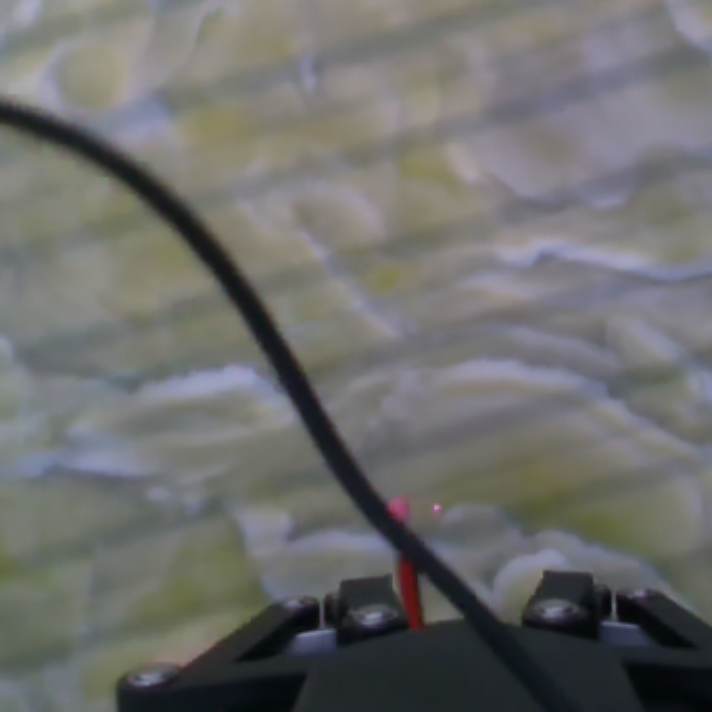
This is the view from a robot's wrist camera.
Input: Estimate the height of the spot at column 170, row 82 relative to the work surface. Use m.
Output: Around 0.000 meters.
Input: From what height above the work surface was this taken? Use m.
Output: Around 0.372 meters.
